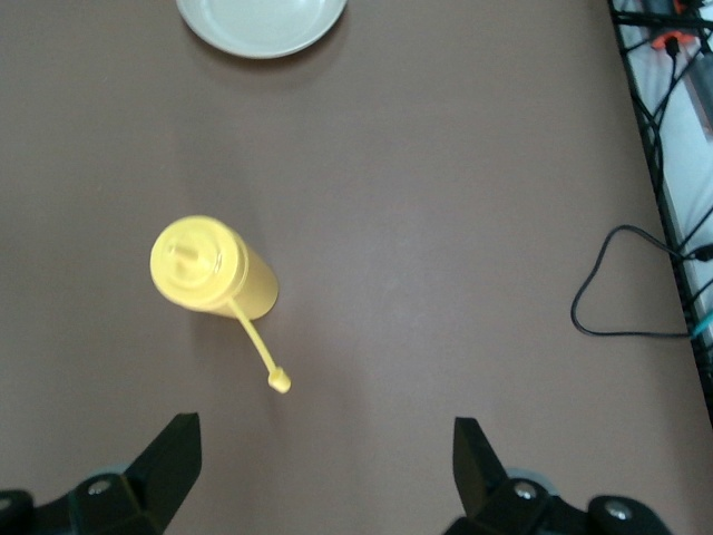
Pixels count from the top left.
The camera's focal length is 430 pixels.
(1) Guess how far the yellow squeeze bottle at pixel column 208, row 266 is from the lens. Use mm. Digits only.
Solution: 286
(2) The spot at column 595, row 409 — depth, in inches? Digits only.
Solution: 17.3
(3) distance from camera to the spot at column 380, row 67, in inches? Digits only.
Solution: 19.7
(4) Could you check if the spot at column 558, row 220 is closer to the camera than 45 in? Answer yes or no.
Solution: Yes.
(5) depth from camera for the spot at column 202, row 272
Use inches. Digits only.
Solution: 11.2
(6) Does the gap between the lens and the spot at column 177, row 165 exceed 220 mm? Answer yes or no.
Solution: Yes.
